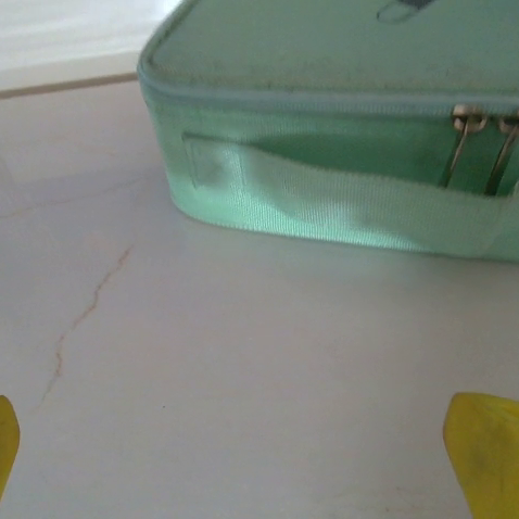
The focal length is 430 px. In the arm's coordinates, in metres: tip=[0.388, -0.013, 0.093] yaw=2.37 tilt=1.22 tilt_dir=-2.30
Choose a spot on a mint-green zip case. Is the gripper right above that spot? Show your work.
Mint-green zip case: at (362, 128)
Where the gripper would land: (256, 511)
Offset right in the picture ≈ 0.054 m
Offset up in the picture ≈ 0.112 m
Picture right, in the arm's axes = (cos(yaw), sin(yaw)) = (cos(2.37), sin(2.37)) = (-0.717, 0.697)
Picture up, in the arm's axes = (-sin(yaw), cos(yaw)) = (-0.697, -0.717)
Move = offset right × picture right + offset up × picture up = 0.054 × (-0.717, 0.697) + 0.112 × (-0.697, -0.717) = (-0.117, -0.043) m
Target = tip + move = (0.388, -0.013) + (-0.117, -0.043) = (0.271, -0.056) m
Length of the move = √((-0.117)² + (-0.043)²) = 0.125 m
Lined up (within 0.02 m)? 0.125 ≥ 0.02, so no
